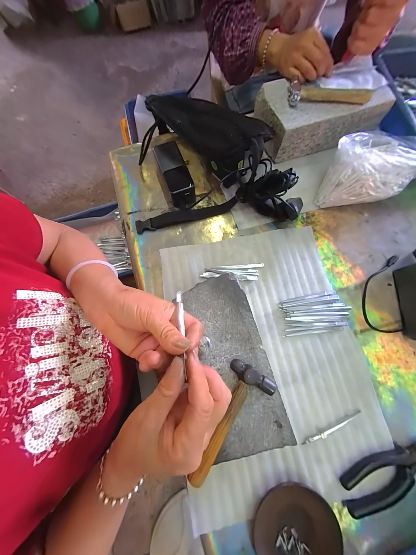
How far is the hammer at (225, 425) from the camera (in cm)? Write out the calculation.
Opposite edges: (271, 379), (189, 483)
Physical span across the line of sight ~ 17.3 cm
Span in the image = sqrt((271 - 189)**2 + (483 - 379)**2) = 132 px
Focal length ~ 180 px
Distance = focal length * physical span / span in the image = 180 * 17.3 / 132 = 23.6 cm
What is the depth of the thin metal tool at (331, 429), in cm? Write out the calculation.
Opposite edges: (302, 444), (360, 410)
Physical span across the line of sight ~ 10.5 cm
Span in the image = sqrt((360 - 302)**2 + (444 - 410)**2) = 67 px
Distance = focal length * physical span / span in the image = 180 * 10.5 / 67 = 28.2 cm
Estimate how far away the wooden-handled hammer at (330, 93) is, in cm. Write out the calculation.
Opposite edges: (287, 93), (372, 93)
Physical span across the line of sight ~ 17.0 cm
Span in the image = 372 - 287 = 85 px
Distance = focal length * physical span / span in the image = 180 * 17.0 / 85 = 36.0 cm
